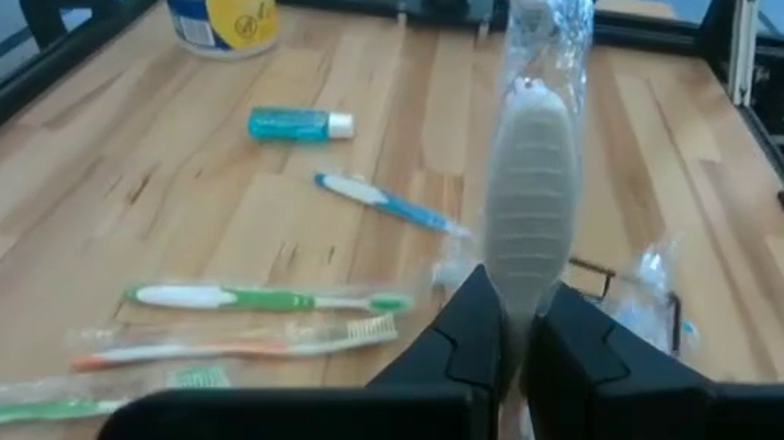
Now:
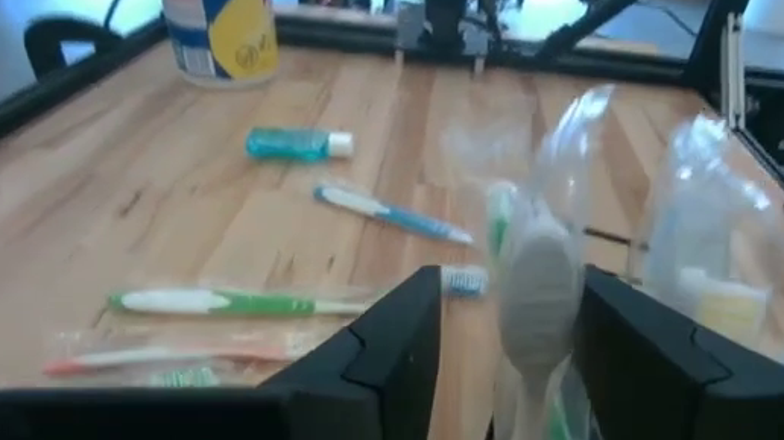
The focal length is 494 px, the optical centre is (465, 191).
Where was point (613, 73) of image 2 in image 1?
[622, 40]
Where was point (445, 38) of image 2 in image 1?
[449, 2]
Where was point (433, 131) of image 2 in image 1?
[434, 108]
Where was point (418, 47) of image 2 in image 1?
[421, 11]
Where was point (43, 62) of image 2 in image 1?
[41, 26]
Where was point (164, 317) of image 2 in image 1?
[177, 312]
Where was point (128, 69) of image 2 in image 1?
[128, 34]
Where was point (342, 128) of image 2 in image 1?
[343, 104]
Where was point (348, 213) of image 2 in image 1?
[348, 201]
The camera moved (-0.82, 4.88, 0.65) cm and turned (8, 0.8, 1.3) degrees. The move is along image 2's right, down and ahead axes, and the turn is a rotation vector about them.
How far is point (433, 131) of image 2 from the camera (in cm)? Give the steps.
Match in image 1: (434, 108)
Lens distortion: small
With the camera's turn undone = (434, 108) rotated by (-8, -0.8, -1.3) degrees = (426, 178)
Disparity in y = 178 - 131 = 47 px
Pixels from centre = 178 - 191 = -13 px
Depth = (focal length * move down - pixels from centre * move ahead) / disparity = (494 * 4.88 - (-13) * 0.65) / 47 = (2410.72 - (-8.45)) / 47 = 2419.17 / 47 = 51.5 cm
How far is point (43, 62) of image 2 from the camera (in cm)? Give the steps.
Match in image 1: (41, 26)
Lens distortion: small
With the camera's turn undone = (41, 26) rotated by (-8, -0.8, -1.3) degrees = (41, 108)
Disparity in y = 108 - 62 = 46 px
Pixels from centre = 108 - 191 = -83 px
Depth = (focal length * move down - pixels from centre * move ahead) / disparity = (494 * 4.88 - (-83) * 0.65) / 46 = (2410.72 - (-53.95)) / 46 = 2464.67 / 46 = 53.6 cm
